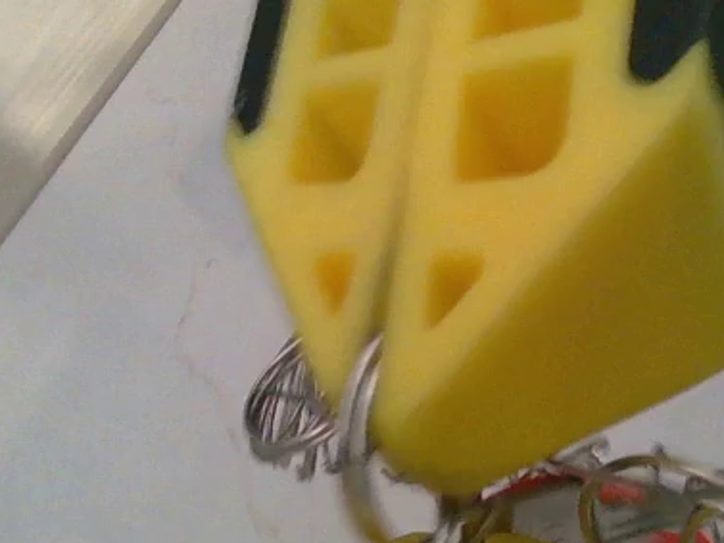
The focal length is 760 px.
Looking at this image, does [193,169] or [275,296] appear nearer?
[275,296]

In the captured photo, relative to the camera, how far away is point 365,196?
6.9 cm

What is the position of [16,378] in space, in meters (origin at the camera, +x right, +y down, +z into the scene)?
(-0.214, 0.067, 0.496)

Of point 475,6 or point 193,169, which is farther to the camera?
point 193,169

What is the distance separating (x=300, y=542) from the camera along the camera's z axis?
0.33 metres

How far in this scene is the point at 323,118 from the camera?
79 millimetres

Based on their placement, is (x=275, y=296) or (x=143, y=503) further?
(x=275, y=296)

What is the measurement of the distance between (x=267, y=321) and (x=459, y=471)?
1.188 ft

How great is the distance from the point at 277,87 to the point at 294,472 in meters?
0.29

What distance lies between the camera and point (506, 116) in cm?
6.6

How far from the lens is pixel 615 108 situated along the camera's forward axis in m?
0.06

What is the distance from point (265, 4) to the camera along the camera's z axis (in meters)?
0.09

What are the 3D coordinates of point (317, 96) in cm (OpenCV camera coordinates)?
(-0.4, -1.7, 7.7)

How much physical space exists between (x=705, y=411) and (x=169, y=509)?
0.25m

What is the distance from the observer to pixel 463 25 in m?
0.07

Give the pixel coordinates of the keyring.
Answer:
(356, 494)

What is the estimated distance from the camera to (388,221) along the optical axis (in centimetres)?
6.7

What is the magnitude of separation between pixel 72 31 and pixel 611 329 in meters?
0.73
